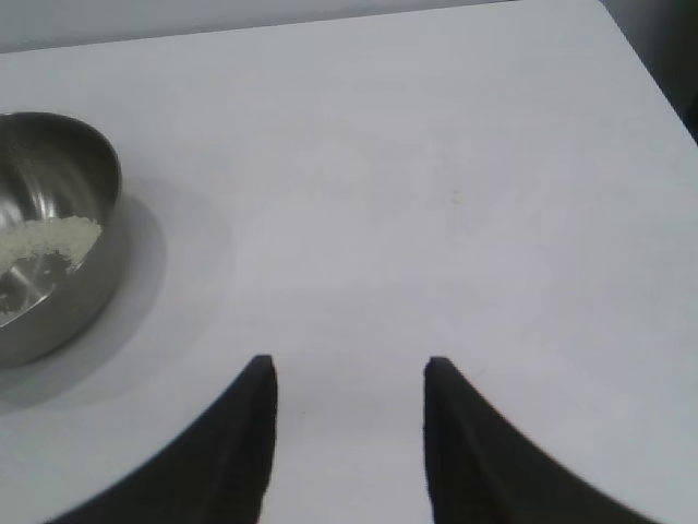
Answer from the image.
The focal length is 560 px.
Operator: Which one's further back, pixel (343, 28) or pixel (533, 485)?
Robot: Pixel (343, 28)
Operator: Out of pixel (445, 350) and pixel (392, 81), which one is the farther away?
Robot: Pixel (392, 81)
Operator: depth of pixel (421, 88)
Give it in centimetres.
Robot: 53.6 cm
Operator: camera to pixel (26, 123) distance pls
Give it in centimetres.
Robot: 43.8 cm
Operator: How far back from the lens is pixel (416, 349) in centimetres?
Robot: 35.8 cm
